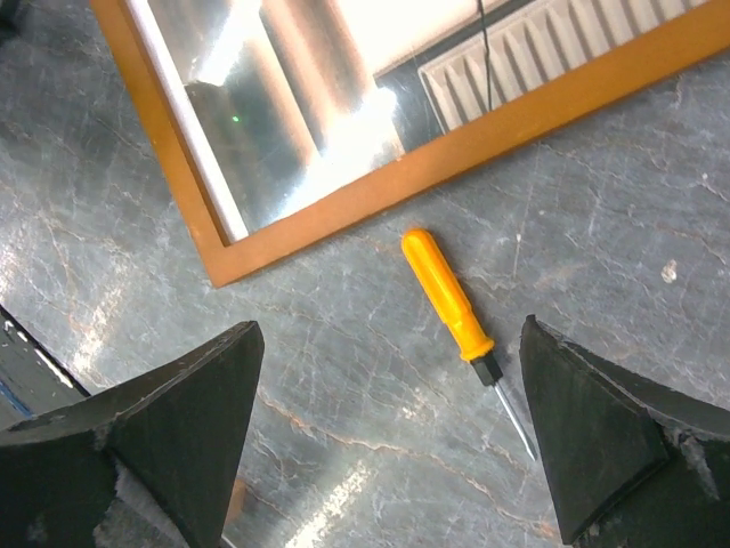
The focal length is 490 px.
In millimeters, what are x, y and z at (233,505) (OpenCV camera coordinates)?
(-94, 166, 358)

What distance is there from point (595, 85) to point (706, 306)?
0.372ft

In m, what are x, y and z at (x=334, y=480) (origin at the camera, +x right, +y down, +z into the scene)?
(-0.019, 0.133, 0.319)

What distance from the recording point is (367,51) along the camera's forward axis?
25.0 cm

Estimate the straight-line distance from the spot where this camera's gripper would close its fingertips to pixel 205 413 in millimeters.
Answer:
61

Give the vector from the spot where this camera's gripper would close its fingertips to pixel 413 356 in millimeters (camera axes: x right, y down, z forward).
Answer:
(21, 30, 133)

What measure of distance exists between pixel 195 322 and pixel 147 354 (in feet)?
0.177

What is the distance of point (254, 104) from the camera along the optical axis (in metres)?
0.281

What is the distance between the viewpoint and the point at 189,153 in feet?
0.990

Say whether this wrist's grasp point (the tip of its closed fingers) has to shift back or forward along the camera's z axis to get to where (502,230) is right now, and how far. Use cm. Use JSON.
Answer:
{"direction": "forward", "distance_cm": 10.0}

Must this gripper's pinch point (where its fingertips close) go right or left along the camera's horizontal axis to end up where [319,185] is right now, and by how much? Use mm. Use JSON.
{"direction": "left", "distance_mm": 32}

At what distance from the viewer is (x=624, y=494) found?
79 millimetres

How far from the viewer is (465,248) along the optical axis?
259mm

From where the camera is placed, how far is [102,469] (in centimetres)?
7.1

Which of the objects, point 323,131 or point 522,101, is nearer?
point 522,101

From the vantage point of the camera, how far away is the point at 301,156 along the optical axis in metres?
0.275

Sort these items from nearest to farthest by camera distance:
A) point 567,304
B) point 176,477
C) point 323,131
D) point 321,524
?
point 176,477 → point 567,304 → point 323,131 → point 321,524

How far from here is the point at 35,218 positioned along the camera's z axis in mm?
386

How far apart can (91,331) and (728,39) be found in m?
0.424

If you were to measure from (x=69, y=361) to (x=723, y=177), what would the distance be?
450 mm

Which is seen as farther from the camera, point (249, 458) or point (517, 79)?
point (249, 458)

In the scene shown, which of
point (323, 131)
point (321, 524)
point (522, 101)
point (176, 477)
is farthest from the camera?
point (321, 524)

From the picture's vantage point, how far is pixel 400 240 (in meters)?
0.272

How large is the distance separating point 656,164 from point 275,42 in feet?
0.666

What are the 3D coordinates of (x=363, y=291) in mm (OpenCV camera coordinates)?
(-1, 10, 287)

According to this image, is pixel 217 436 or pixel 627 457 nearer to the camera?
pixel 627 457

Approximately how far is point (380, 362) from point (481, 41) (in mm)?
179
